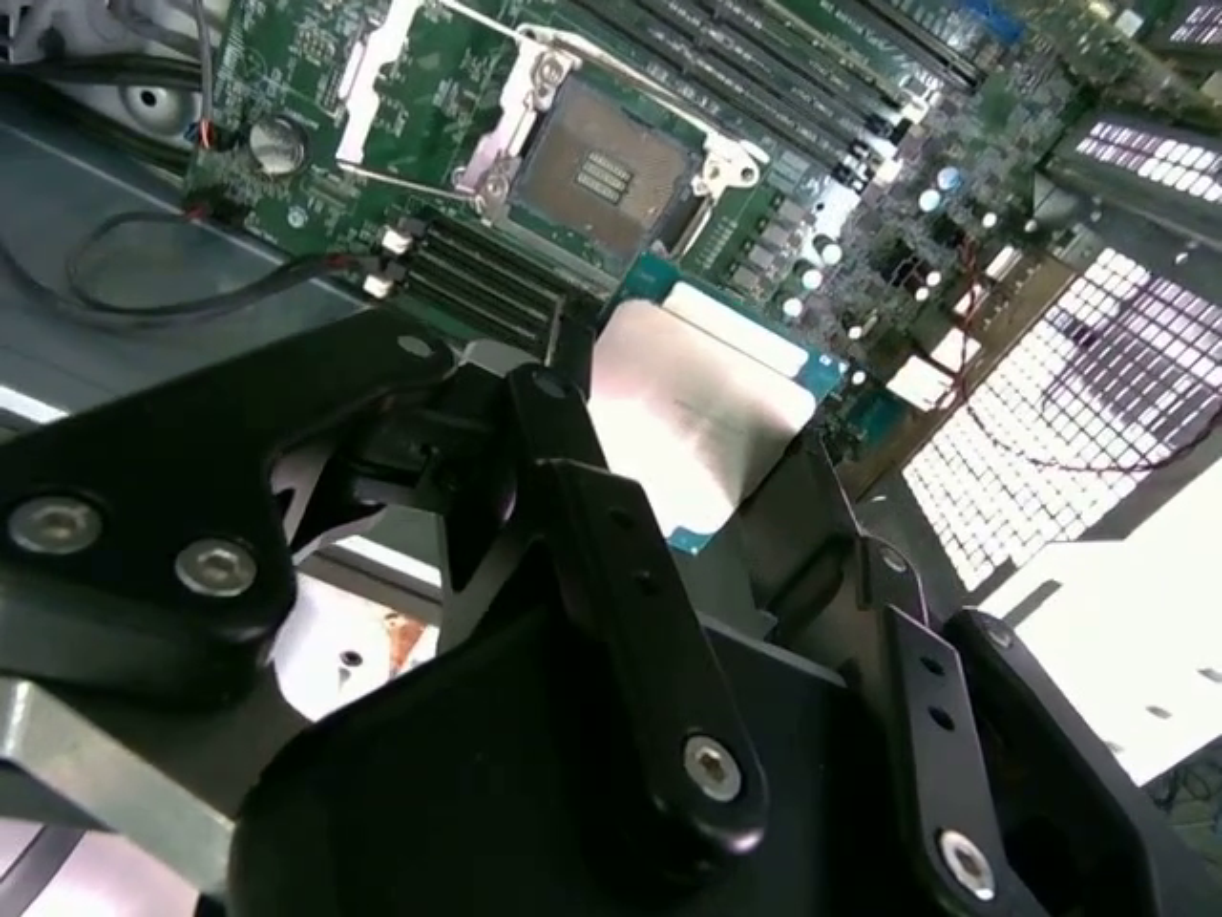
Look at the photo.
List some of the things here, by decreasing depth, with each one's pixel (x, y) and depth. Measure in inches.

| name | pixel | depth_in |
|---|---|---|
| black memory slot | [468, 300] | 12.4 |
| black cable | [963, 396] | 11.7 |
| black cable | [37, 94] | 11.3 |
| green motherboard | [831, 169] | 11.2 |
| black cable | [126, 69] | 11.1 |
| black memory slot | [835, 79] | 10.6 |
| black memory slot | [755, 65] | 10.6 |
| black memory slot | [673, 62] | 10.5 |
| metal mesh panel | [1123, 369] | 9.2 |
| metal mesh panel | [1190, 169] | 8.7 |
| black cable | [83, 306] | 8.6 |

